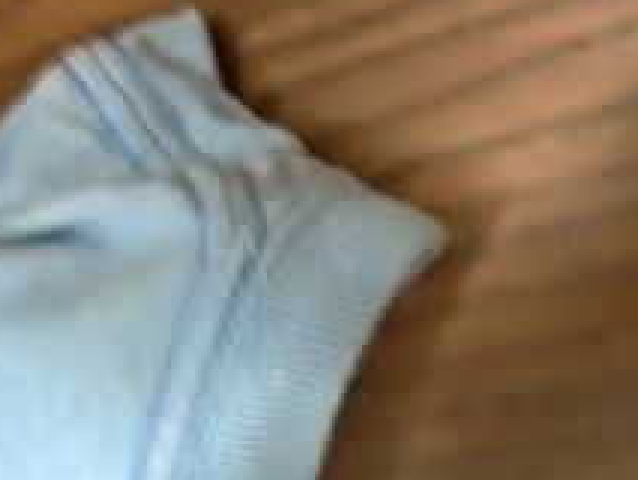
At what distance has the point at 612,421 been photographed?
154 mm

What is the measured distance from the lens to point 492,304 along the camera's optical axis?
161mm

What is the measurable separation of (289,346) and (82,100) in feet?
0.189

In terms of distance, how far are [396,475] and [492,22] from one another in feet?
0.260

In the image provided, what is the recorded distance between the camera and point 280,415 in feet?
0.500

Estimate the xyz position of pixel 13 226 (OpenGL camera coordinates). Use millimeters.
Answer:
(-51, 2, -174)

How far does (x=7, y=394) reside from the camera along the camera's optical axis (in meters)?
0.170

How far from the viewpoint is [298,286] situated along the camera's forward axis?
15.2cm

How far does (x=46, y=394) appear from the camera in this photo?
0.547 feet

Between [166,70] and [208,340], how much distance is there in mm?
47

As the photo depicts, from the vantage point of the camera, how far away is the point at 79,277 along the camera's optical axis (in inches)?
6.49

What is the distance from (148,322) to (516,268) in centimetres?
6.0

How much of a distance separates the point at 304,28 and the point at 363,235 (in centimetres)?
4.1

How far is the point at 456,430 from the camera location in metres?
0.165

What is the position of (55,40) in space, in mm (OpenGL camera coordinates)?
(-48, 37, -189)

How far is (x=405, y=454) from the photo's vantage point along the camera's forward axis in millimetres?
169

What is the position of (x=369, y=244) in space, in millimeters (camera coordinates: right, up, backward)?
(8, -1, -151)
